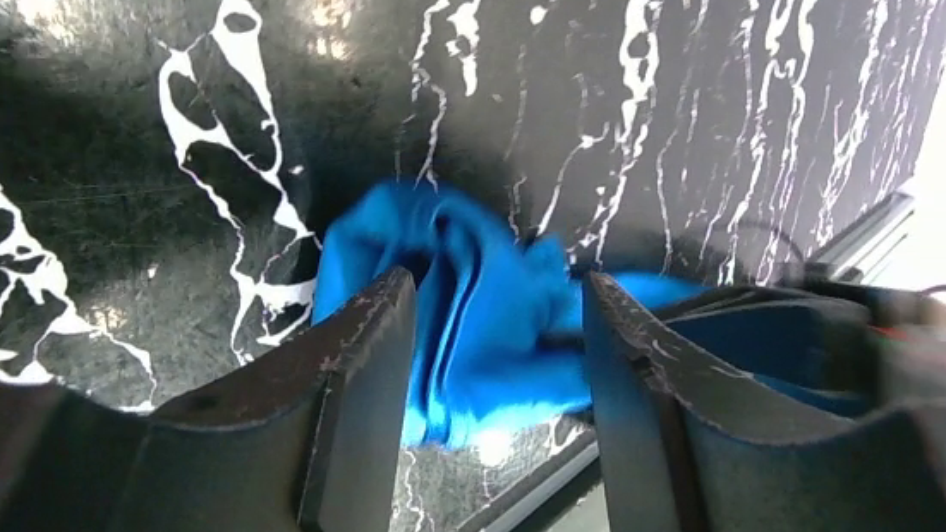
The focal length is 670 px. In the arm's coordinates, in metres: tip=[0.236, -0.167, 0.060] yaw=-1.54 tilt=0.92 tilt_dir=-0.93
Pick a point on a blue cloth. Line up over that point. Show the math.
Blue cloth: pixel (495, 297)
Where the gripper would land: (388, 228)
Gap right in the image ≈ 0.024 m
Gap up in the image ≈ -0.025 m
Image right, in the arm's axes = (cos(yaw), sin(yaw)) = (cos(-1.54), sin(-1.54)) = (0.031, -1.000)
Image up, in the arm's axes = (-sin(yaw), cos(yaw)) = (1.000, 0.031)
Move = gap right * image right + gap up * image up = 0.024 * (0.031, -1.000) + (-0.025) * (1.000, 0.031) = (-0.024, -0.025) m
Target = tip + move = (0.236, -0.167) + (-0.024, -0.025) = (0.212, -0.192) m
Length of the move = sqrt((-0.024)^2 + (-0.025)^2) = 0.035 m
Lined up to begin with (within 0.02 m)? 0.035 >= 0.02, so no
